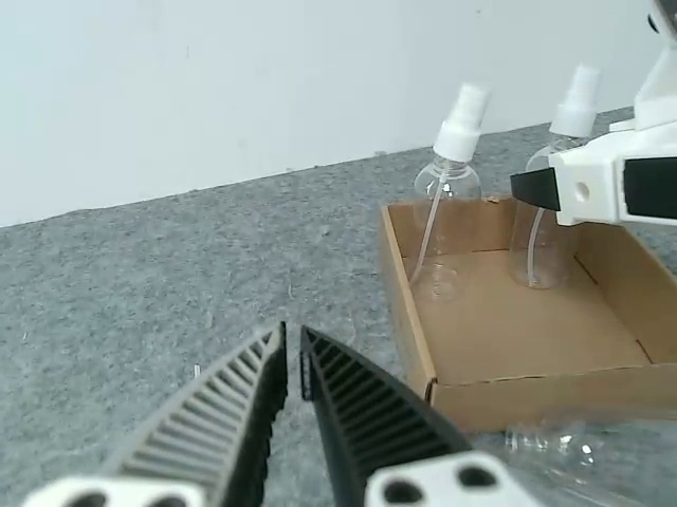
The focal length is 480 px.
From the viewpoint, the spot at pixel x=287, y=146 is farther than the spot at pixel x=4, y=394 by approximately 26.6 centimeters.
From the viewpoint of this photo, the spot at pixel x=136, y=145 is 47.9 centimeters away.
The camera is separated from the spot at pixel x=317, y=274 by 31.7 centimeters.
The spot at pixel x=293, y=54 appears at a camera distance of 47.1 centimeters.
